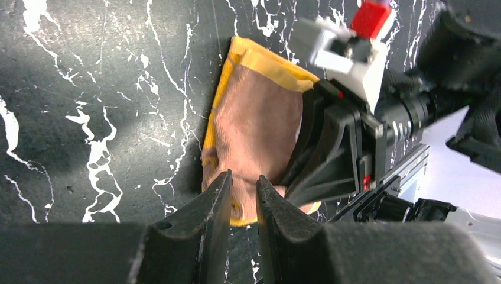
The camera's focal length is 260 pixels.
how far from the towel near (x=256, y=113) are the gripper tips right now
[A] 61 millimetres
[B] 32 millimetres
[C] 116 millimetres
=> [C] 116 millimetres
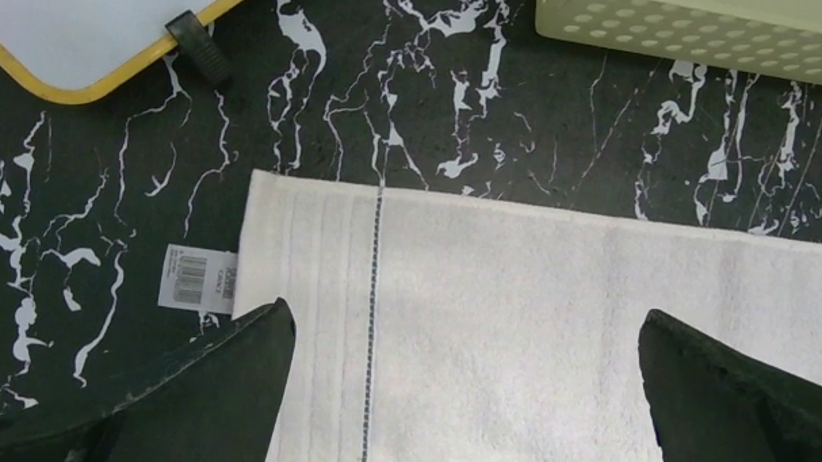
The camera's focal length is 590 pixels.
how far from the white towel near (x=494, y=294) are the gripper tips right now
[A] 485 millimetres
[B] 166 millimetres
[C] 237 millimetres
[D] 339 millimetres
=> [B] 166 millimetres
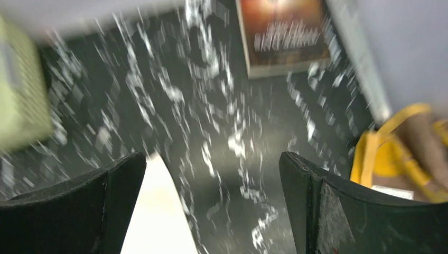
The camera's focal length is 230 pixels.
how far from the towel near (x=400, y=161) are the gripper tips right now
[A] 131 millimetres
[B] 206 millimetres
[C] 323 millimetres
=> [C] 323 millimetres
